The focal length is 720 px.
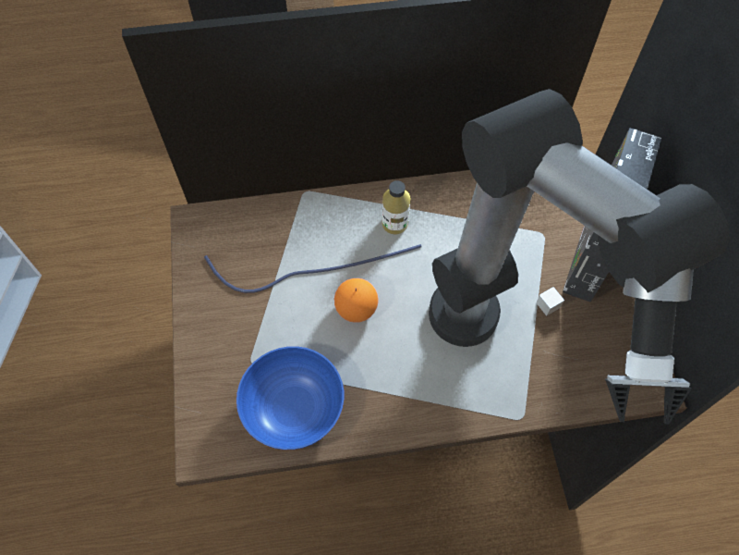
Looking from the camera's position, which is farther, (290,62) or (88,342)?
(88,342)

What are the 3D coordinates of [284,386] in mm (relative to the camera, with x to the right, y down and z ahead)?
(-155, 197, 1296)

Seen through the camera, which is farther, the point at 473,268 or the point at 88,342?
the point at 88,342

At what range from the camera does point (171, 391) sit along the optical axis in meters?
2.259

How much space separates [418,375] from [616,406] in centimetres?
47.0

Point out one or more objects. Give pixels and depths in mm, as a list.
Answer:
- bottle [395, 208]: 1377 mm

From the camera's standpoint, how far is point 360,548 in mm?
2038

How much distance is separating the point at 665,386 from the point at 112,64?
2.678 meters

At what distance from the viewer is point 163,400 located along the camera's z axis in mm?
2245

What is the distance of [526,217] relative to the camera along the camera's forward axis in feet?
4.842

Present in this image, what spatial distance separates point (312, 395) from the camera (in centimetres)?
128.9

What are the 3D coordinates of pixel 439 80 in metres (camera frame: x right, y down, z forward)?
(0.148, -0.418, 1.518)

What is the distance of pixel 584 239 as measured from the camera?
4.380 ft

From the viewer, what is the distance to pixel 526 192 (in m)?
0.927

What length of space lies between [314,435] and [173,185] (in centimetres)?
165.3

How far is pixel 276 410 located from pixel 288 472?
93.4cm

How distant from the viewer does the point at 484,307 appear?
4.181 feet

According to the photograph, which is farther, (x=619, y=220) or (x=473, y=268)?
(x=473, y=268)
